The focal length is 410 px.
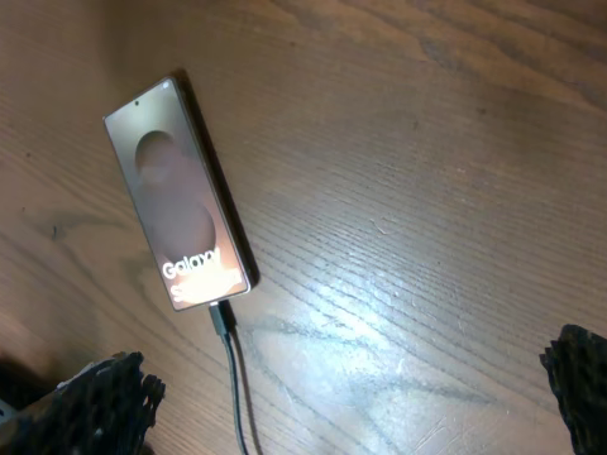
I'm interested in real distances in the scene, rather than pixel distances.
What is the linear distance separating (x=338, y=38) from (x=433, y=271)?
0.515ft

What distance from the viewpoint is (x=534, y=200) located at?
0.224 meters

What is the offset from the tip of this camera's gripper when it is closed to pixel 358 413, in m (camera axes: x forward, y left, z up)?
(0.195, -0.033, -0.098)

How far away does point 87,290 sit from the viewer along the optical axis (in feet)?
1.230

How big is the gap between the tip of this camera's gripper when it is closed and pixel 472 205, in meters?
0.178

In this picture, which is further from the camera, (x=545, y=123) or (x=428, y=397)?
(x=428, y=397)

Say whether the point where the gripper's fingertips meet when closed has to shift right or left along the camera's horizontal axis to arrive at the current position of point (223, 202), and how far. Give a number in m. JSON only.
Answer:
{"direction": "left", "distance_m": 0.063}

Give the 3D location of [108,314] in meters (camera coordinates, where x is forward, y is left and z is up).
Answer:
(0.370, 0.170, -0.076)

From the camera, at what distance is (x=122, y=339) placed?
1.211 ft

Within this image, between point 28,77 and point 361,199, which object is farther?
point 28,77

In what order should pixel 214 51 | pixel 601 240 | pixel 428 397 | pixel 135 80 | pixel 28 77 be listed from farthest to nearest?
pixel 28 77 → pixel 135 80 → pixel 214 51 → pixel 428 397 → pixel 601 240

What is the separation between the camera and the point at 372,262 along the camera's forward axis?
26.8cm

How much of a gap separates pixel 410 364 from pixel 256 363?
0.118m

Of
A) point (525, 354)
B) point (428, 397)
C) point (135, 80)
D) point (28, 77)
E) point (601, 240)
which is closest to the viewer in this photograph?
point (601, 240)

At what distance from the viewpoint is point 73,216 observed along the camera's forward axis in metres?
0.367

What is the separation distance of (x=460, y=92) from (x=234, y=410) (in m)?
0.285

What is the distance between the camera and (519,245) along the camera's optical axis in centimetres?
23.1

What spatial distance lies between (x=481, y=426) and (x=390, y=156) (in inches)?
7.22

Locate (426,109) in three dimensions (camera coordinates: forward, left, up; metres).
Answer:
(0.239, -0.074, 0.070)

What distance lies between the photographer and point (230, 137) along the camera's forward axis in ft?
0.964

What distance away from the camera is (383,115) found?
0.250 meters

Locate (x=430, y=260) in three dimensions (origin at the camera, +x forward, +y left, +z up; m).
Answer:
(0.253, -0.080, -0.021)

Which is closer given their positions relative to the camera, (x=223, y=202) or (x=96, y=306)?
(x=223, y=202)

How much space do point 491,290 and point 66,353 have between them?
381 mm

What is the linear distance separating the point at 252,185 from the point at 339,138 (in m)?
0.072

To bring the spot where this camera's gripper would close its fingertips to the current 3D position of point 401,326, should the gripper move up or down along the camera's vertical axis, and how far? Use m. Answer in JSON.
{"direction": "down", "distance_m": 0.031}

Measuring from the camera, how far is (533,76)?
21.5 centimetres
